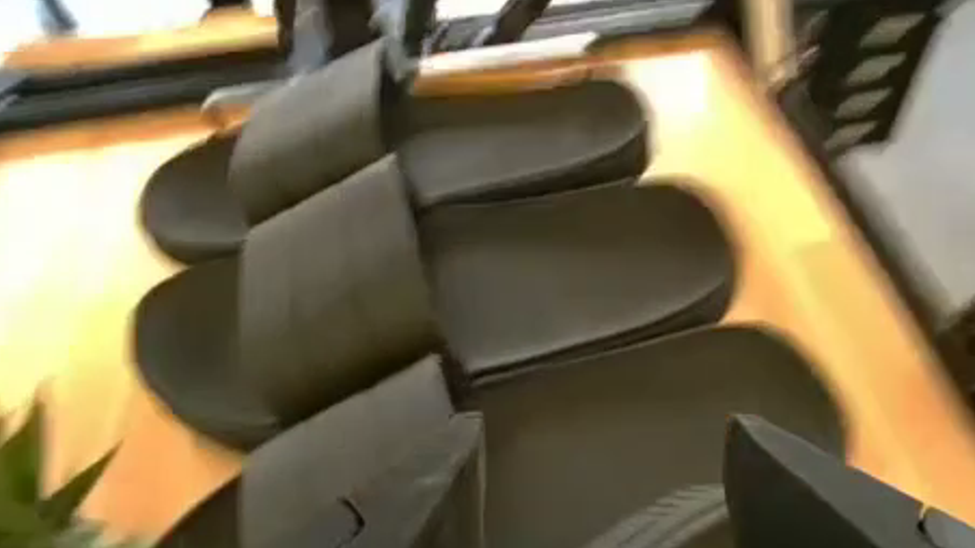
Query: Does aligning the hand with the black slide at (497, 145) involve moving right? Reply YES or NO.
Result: NO
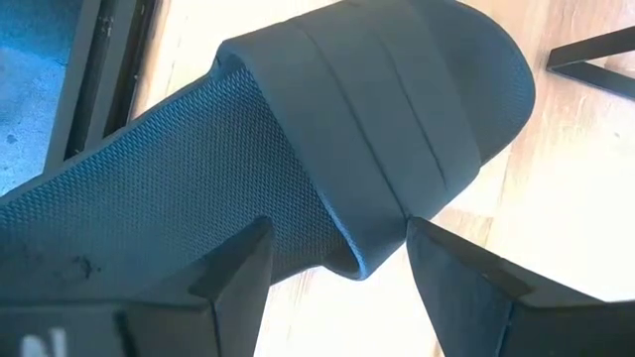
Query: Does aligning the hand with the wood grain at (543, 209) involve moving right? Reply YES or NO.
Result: YES
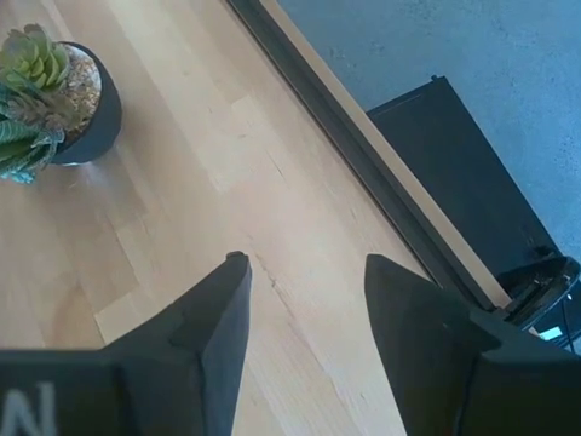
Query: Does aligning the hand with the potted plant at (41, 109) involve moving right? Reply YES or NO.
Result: NO
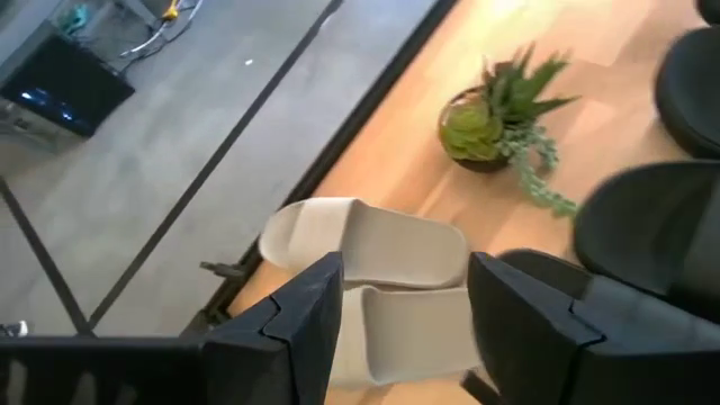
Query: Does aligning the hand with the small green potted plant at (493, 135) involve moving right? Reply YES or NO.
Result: YES
